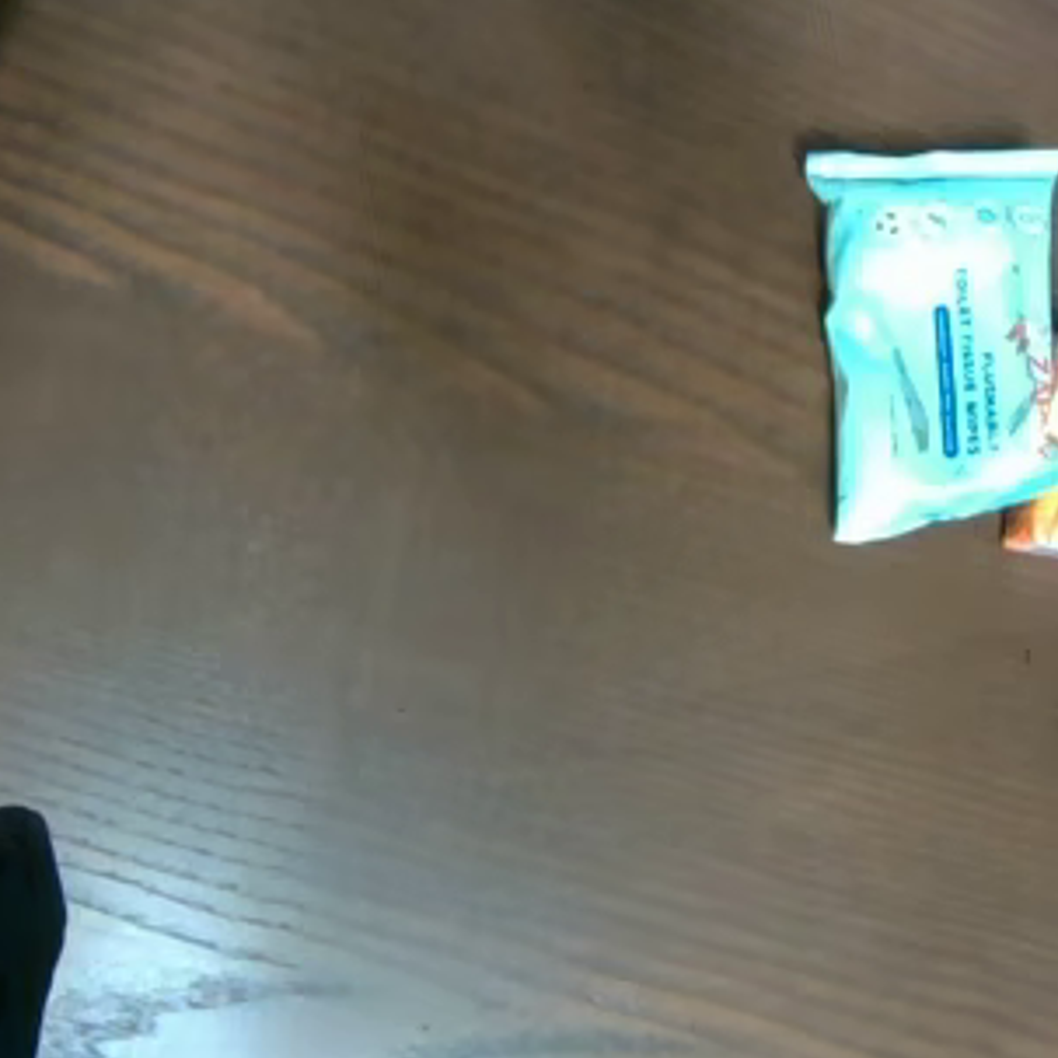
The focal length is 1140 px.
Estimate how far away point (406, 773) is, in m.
0.34
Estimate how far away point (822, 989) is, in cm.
36.9
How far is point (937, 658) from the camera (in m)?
0.39
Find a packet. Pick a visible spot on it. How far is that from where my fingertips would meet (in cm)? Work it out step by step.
Where the fingertips would meet: at (582, 875), depth ≈ 9.5 cm
Packet: at (937, 232), depth ≈ 36.8 cm
Forward = object depth − fingertip depth = 36.8 − 9.5 = 27.3 cm
Right of the fingertips ≈ 11.3 cm
Down from the fingertips ≈ -11.2 cm
Straight-line distance = √(forward² + right² + down²) = √(27.3² + 11.3² + (-11.2)²) = 31.6 cm
